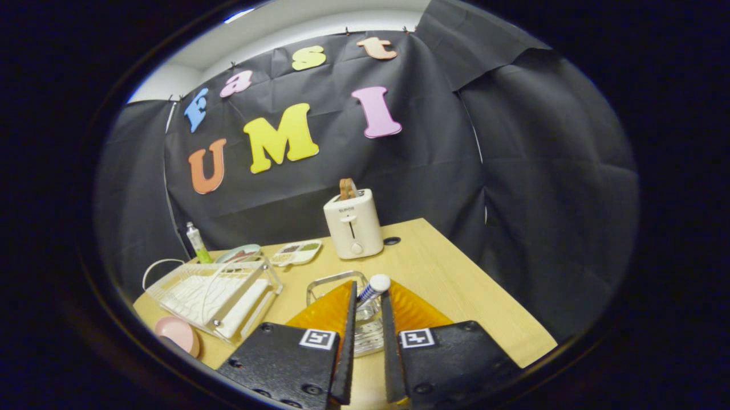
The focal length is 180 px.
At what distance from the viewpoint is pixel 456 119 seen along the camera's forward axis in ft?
2.286

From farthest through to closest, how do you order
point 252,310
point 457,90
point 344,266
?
point 457,90 > point 344,266 > point 252,310

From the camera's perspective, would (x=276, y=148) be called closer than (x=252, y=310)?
No

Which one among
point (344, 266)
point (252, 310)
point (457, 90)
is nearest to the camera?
point (252, 310)

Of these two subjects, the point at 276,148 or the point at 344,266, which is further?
the point at 276,148

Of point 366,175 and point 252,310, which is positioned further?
point 366,175

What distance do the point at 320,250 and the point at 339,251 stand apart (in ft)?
0.431

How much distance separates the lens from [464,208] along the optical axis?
796mm

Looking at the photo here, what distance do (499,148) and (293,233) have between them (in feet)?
3.235

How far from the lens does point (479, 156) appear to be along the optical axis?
2.402 ft

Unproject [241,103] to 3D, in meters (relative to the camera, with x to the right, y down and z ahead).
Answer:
(-0.687, -0.652, 0.617)

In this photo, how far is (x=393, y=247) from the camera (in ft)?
1.519

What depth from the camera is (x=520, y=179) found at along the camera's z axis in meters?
0.509

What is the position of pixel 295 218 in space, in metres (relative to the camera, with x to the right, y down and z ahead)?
(-0.330, 0.044, 0.768)

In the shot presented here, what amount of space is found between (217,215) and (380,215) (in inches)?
34.11

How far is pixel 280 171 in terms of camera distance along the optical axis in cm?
73.0

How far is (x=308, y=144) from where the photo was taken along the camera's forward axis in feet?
2.359

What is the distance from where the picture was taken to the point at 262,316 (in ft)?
0.794

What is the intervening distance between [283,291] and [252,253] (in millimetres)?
359

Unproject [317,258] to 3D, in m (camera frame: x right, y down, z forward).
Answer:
(-0.153, 0.163, 0.500)

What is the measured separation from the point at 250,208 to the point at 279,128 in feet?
1.479

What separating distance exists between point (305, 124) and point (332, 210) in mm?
550

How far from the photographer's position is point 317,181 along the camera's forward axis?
2.468ft
